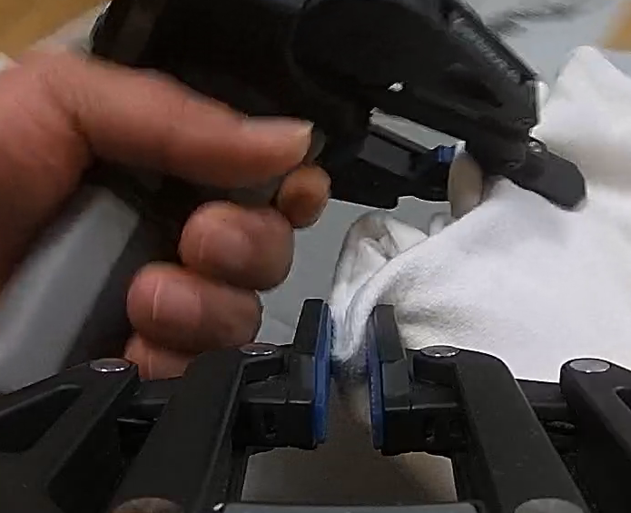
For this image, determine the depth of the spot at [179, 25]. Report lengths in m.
0.187

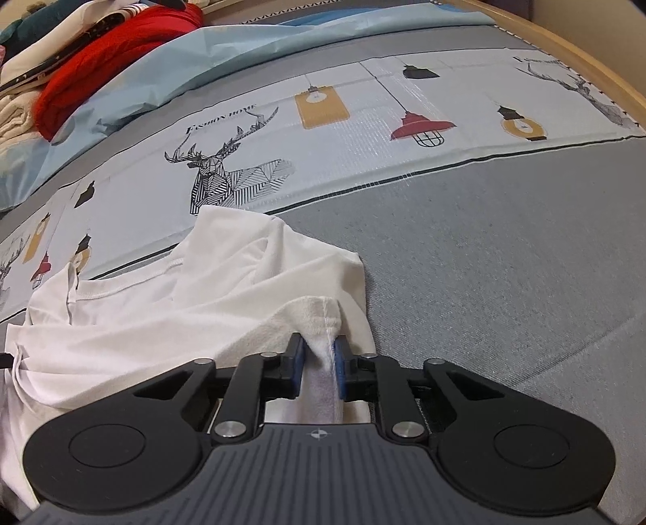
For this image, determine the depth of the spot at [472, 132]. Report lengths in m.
0.282

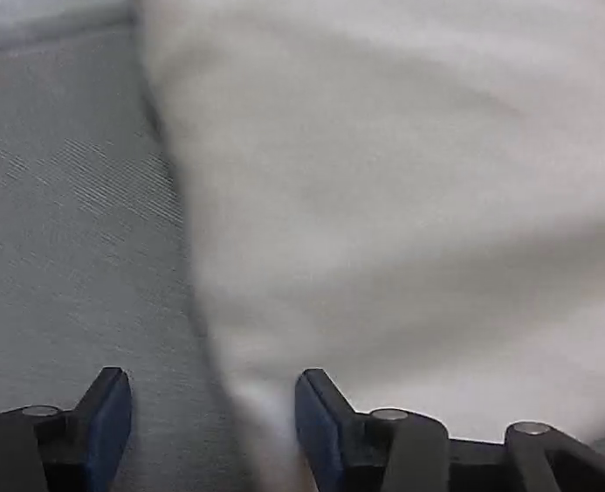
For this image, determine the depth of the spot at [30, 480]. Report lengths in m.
0.075

